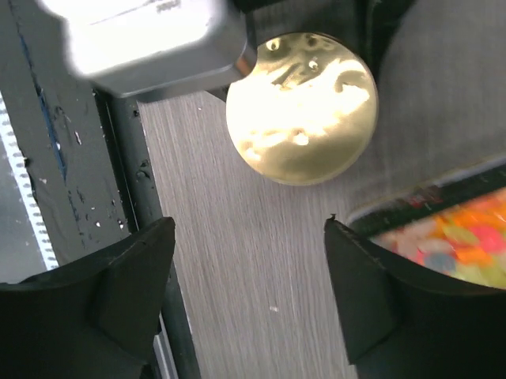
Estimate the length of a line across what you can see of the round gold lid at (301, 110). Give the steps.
True size ≈ 7.8 cm
Endpoints: (257, 170), (347, 49)
Size in the image = sqrt((347 - 257)^2 + (170 - 49)^2) = 151 px
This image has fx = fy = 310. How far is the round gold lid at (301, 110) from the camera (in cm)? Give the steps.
Distance from the camera = focal length * true size / size in the image = 310 * 7.8 / 151 = 16.0 cm
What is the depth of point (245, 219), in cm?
27.1
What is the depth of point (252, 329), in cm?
30.3
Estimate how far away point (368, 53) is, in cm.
20.9
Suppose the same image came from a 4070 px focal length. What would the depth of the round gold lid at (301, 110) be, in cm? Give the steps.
Distance from the camera = focal length * true size / size in the image = 4070 * 7.8 / 151 = 210.2 cm
